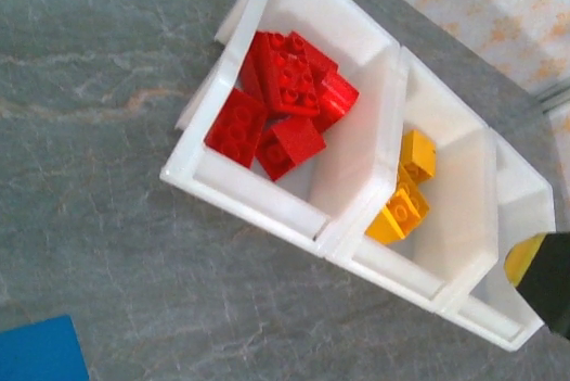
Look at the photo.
<question>So that the arms' paths don't cross, which object should the left-hand arm in the image handle, the red lego at pixel (293, 140) or the yellow lego at pixel (418, 150)?</question>
<answer>the red lego</answer>
<question>To stack the red lego at pixel (293, 140) on top of the yellow lego at pixel (418, 150), which way across the picture must the red lego at pixel (293, 140) be moved, right or left?</question>
<answer>right</answer>
